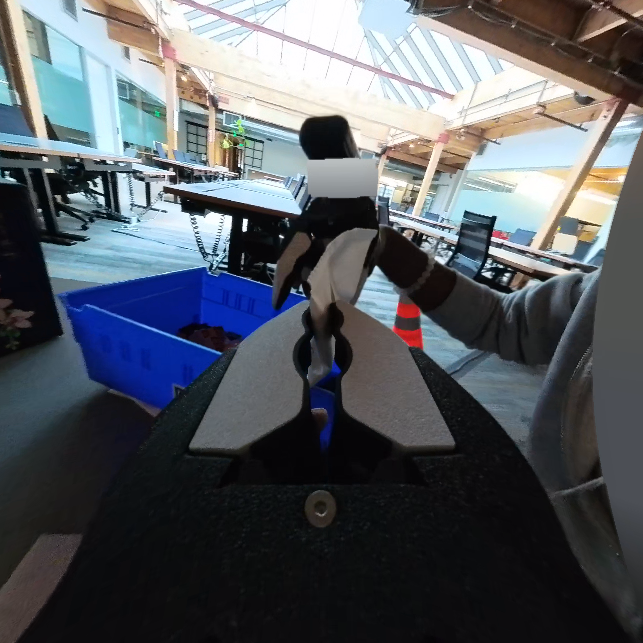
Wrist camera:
What's the depth to pixel (373,286)? Round it.
Answer: 3.3 m
Please report how much more distance separates the camera from pixel (79,147) than from pixel (67,252). Round it.
Answer: 0.4 m
Can you tell how far pixel (248,234) is from the camera? Round it.
Answer: 2.1 m
